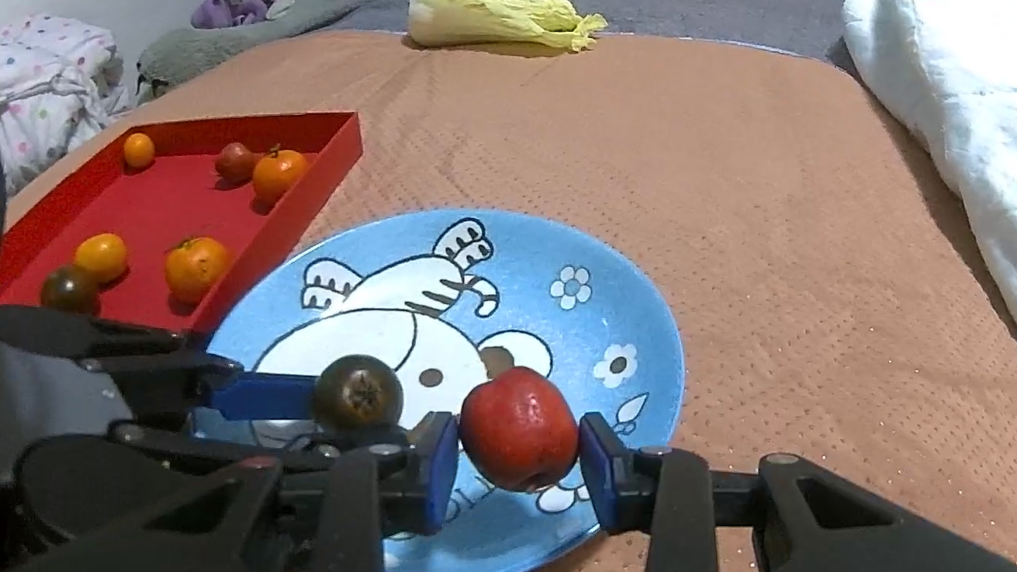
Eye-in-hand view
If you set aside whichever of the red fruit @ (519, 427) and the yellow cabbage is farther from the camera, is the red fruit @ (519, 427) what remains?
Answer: Yes.
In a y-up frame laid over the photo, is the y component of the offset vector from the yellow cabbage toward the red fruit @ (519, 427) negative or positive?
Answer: Negative.
